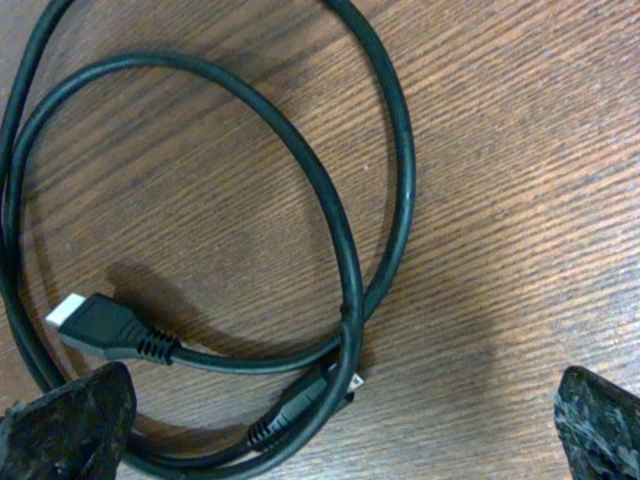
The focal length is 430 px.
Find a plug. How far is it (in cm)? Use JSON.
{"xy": [102, 328], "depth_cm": 16.1}
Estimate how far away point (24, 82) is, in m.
0.183
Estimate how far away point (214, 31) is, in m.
0.155
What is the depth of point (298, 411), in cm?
14.0
